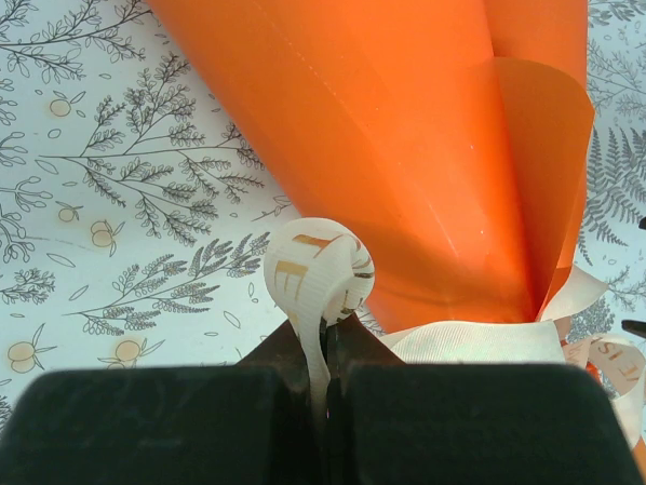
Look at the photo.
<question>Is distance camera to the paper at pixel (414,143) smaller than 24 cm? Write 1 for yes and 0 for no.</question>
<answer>1</answer>
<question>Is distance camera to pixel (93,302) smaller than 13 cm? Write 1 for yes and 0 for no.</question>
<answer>0</answer>
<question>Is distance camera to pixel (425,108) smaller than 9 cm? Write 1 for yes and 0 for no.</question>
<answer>0</answer>
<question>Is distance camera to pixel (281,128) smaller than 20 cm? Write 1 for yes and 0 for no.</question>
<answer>1</answer>
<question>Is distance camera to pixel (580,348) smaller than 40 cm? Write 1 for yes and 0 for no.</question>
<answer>1</answer>
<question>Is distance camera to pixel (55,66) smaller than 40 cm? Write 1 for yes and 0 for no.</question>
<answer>1</answer>
